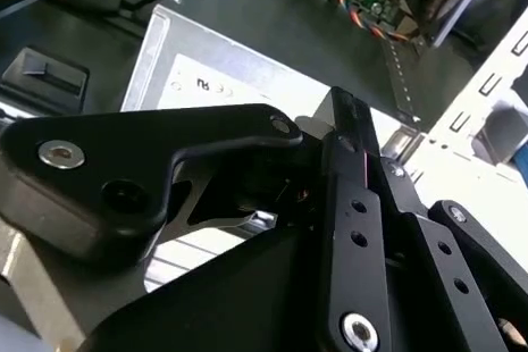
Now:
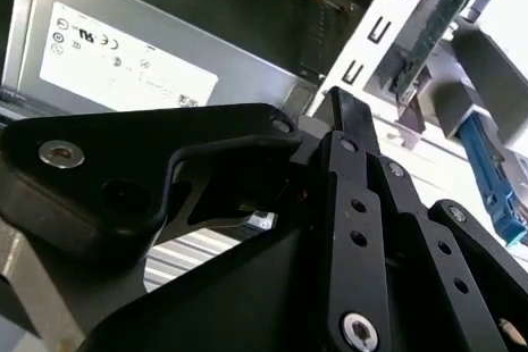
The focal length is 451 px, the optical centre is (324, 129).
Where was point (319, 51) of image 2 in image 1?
[405, 91]
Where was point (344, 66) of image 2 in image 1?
[453, 116]
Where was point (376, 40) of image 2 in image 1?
[486, 93]
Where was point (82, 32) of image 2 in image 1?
[199, 81]
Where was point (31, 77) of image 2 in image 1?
hidden
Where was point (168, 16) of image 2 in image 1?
[283, 67]
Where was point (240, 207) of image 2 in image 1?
on the gripper
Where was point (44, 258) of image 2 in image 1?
on the gripper
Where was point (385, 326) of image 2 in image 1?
on the gripper
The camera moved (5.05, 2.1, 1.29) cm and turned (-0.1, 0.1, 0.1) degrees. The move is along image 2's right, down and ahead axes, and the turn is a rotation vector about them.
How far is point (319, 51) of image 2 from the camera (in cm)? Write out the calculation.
Same point in image 1: (405, 91)
Lens distortion: small
Without the rotation = (405, 91) rotated by (0.1, -0.1, -0.1) degrees = (404, 90)
Parallax in x = 404 - 319 = 85 px
Pixels from centre = 404 - 324 = 80 px
Depth = (focal length · move right - pixels from centre · move ahead) / parallax = (451 · 5.05 - 80 · 1.29) / 85 = (2277.55 - 103.2) / 85 = 2174.35 / 85 = 25.6 cm
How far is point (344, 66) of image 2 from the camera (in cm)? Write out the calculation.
Same point in image 1: (453, 116)
Lens distortion: small
Without the rotation = (453, 116) rotated by (0.1, -0.1, -0.1) degrees = (452, 115)
Parallax in x = 452 - 344 = 108 px
Pixels from centre = 452 - 324 = 128 px
Depth = (focal length · move right - pixels from centre · move ahead) / parallax = (451 · 5.05 - 128 · 1.29) / 108 = (2277.55 - 165.12) / 108 = 2112.43 / 108 = 19.6 cm
